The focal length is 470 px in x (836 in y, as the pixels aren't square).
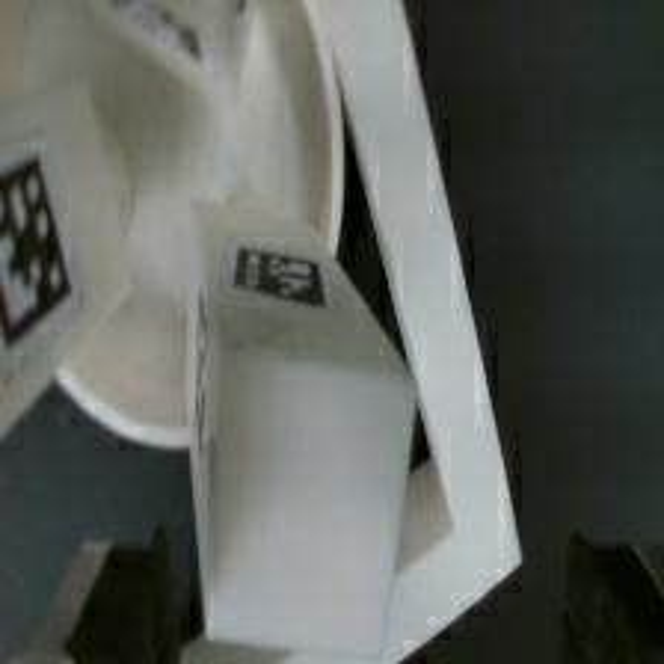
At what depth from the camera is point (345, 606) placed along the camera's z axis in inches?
3.66

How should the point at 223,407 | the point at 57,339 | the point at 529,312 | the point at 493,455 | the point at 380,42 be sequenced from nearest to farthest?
the point at 223,407, the point at 57,339, the point at 380,42, the point at 493,455, the point at 529,312

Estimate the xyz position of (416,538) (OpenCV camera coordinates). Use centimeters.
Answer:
(2.9, 4.4, 17.3)

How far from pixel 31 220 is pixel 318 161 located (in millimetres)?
83

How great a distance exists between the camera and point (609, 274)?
18.5 centimetres

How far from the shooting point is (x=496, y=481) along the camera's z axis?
0.164m

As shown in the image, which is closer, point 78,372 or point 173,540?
point 78,372

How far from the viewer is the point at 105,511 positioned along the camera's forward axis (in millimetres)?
186

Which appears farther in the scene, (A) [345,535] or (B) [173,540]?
(B) [173,540]

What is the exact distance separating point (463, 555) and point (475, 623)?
0.056 m

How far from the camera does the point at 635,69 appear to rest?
170 mm

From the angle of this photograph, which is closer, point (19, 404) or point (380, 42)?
point (19, 404)

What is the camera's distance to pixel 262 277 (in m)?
0.108

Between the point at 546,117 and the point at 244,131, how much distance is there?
0.355 feet

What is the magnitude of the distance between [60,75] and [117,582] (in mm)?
116

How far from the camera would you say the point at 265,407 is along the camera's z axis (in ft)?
0.275

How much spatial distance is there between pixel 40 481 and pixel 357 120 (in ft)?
0.475

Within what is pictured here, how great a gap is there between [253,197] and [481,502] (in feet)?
0.325

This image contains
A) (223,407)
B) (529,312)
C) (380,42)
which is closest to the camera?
(223,407)

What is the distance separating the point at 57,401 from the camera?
0.175 metres

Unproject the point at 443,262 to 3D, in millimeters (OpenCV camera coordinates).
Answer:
(33, -11, 146)

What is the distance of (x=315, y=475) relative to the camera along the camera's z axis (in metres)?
0.087

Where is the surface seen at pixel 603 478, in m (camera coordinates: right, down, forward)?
(0.115, 0.037, 0.203)
